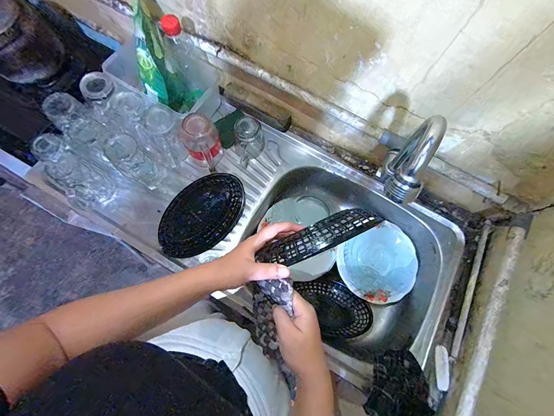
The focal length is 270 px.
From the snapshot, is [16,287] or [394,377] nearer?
[394,377]

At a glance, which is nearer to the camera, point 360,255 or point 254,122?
point 254,122

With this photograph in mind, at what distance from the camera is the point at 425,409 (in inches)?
18.91

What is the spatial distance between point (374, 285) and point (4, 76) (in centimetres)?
108.2

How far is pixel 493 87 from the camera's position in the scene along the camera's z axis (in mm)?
382

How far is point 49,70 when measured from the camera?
29.24 inches

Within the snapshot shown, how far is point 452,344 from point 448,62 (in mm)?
528

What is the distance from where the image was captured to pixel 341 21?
415 mm

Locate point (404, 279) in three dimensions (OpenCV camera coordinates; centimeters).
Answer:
(32.5, 18.1, 68.6)

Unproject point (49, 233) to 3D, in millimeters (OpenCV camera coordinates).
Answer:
(-1112, 127, 1318)

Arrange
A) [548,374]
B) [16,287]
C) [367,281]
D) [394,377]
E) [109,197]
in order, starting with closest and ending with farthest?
[548,374] → [394,377] → [109,197] → [367,281] → [16,287]

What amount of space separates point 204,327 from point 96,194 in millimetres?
385

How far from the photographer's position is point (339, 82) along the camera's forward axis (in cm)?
51.2

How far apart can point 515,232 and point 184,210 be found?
0.646 metres

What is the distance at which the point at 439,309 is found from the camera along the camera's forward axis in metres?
0.579

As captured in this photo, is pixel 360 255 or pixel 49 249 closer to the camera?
pixel 360 255

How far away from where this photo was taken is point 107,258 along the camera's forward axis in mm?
1333

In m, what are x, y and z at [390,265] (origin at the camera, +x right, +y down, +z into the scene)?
(0.296, 0.149, 0.702)

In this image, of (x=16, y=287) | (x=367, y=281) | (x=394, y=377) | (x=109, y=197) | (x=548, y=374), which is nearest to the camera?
(x=548, y=374)

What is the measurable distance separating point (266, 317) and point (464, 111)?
452 millimetres

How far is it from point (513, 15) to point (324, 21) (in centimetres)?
24.2

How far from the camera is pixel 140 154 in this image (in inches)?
22.11

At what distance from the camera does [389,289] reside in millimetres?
675
